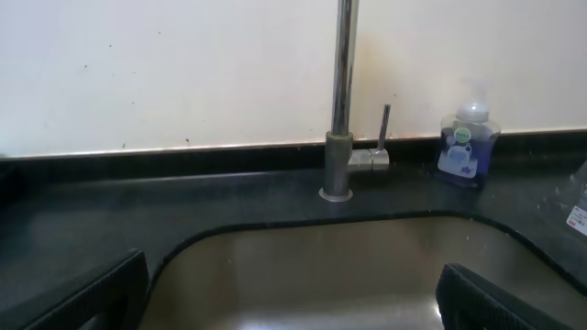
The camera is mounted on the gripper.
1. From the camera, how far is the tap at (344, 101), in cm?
36.0 centimetres
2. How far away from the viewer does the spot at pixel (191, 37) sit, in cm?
39.3 centimetres
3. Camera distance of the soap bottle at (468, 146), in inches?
16.4 inches
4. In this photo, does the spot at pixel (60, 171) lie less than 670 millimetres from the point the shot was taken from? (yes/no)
yes
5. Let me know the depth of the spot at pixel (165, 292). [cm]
30.1 centimetres
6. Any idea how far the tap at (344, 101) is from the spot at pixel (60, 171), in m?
0.425 metres
